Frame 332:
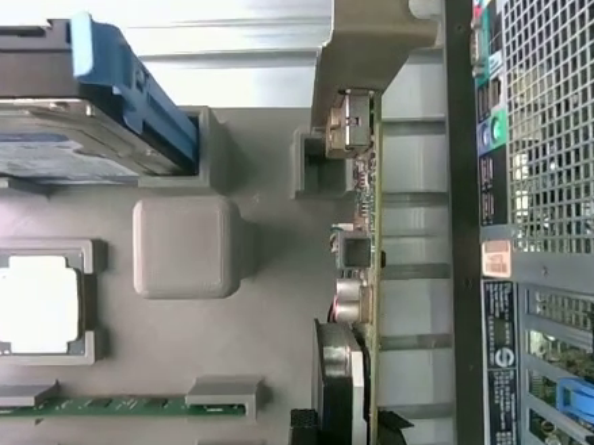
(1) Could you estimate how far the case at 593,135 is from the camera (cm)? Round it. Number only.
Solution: 17
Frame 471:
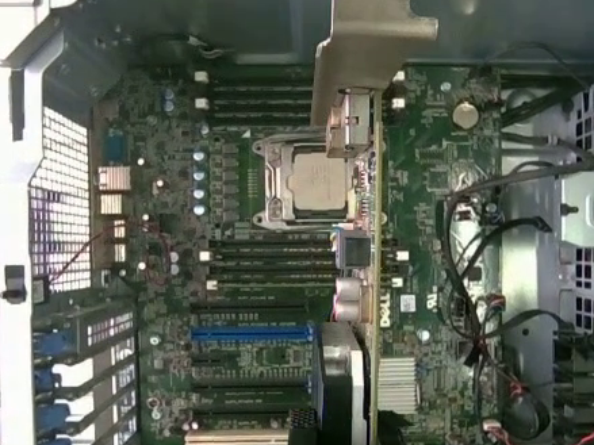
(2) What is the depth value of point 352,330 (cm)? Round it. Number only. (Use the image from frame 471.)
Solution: 15
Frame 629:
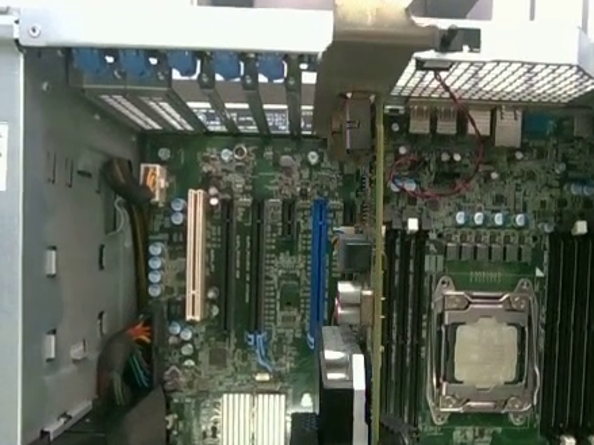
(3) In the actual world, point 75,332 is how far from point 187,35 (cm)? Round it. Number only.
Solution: 16
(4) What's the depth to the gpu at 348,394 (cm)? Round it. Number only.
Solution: 12
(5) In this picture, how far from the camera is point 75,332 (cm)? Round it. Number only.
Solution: 27
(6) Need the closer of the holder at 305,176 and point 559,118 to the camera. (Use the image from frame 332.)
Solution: point 559,118
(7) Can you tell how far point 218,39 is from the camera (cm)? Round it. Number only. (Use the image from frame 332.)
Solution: 30
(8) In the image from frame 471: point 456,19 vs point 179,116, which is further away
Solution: point 179,116
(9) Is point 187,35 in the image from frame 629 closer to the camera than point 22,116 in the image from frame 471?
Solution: yes
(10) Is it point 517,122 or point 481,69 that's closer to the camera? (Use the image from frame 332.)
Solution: point 517,122
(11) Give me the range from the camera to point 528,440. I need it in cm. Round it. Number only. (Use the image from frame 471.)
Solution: 39
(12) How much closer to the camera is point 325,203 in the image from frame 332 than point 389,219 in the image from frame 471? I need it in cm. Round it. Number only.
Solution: 12
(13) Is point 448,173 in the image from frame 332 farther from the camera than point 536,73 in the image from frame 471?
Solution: no
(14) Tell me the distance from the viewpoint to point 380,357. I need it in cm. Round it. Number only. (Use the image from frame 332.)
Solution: 30
